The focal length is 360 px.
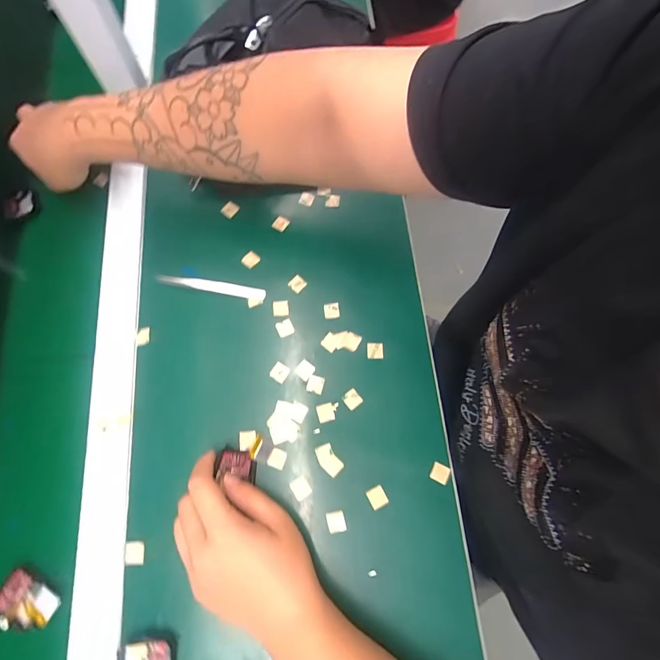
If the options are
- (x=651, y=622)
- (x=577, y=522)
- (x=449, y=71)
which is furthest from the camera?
(x=449, y=71)

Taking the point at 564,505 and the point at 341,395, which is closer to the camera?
the point at 564,505

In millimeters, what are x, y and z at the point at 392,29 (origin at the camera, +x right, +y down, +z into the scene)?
(153, -740, 933)

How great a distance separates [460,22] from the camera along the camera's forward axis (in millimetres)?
988

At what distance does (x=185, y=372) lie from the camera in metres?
0.35

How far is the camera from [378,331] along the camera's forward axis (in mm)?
373

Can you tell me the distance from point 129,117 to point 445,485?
425 millimetres

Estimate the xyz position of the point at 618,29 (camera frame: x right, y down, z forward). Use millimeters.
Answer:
(126, -131, 170)

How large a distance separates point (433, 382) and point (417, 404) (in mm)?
28

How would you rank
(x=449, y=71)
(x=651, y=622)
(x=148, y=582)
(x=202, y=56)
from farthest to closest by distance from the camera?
(x=202, y=56), (x=148, y=582), (x=449, y=71), (x=651, y=622)

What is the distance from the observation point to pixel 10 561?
74.8 centimetres

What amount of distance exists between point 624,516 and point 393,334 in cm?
23.0

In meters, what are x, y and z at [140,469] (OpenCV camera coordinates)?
(-0.176, 0.130, 0.320)

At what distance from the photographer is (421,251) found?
370 millimetres

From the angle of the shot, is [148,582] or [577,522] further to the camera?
[148,582]

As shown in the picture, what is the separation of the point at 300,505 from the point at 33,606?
0.23 meters

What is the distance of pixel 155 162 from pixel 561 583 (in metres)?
0.43

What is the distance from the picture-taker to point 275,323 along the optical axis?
1.217 ft

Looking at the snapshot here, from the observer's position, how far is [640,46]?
16.1 cm

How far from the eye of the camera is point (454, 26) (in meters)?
0.99

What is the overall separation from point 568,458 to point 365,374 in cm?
18.5

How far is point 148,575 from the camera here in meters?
0.29

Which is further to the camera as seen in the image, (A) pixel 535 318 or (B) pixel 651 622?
(A) pixel 535 318
